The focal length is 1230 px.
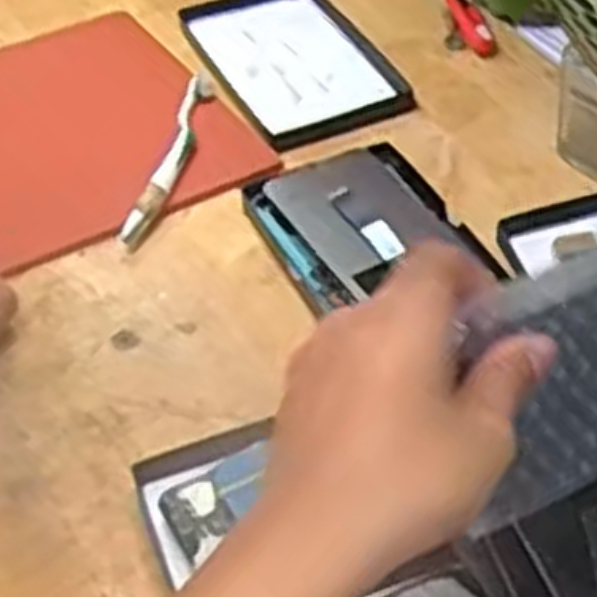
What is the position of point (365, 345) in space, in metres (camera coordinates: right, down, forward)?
(0.022, 0.015, 0.404)

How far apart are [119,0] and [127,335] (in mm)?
348

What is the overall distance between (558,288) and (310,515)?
0.489 feet

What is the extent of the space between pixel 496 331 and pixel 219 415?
0.215m

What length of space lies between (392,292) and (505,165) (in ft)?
1.169

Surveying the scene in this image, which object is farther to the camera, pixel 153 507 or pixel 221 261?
pixel 221 261

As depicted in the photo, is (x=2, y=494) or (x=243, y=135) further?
(x=243, y=135)

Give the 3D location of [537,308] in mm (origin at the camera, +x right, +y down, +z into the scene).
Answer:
(90, 4, 458)

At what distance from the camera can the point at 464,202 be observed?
2.358 feet

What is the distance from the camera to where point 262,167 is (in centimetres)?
78.1

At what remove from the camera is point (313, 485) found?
38.0 centimetres

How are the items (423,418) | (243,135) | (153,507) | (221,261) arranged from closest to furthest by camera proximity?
(423,418) → (153,507) → (221,261) → (243,135)

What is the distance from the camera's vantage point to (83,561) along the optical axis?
561mm

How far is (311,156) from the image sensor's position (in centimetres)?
75.7

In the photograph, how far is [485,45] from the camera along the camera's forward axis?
83.9cm

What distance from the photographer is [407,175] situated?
28.77 inches

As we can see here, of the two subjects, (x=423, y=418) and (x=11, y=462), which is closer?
(x=423, y=418)

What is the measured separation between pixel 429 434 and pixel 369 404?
2.2cm

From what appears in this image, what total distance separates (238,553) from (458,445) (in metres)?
0.079

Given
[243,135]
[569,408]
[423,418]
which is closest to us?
[423,418]

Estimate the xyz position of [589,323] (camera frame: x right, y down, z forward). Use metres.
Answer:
(0.113, 0.010, 0.468)

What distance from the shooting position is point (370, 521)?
37.3 cm

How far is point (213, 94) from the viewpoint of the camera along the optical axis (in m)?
0.805
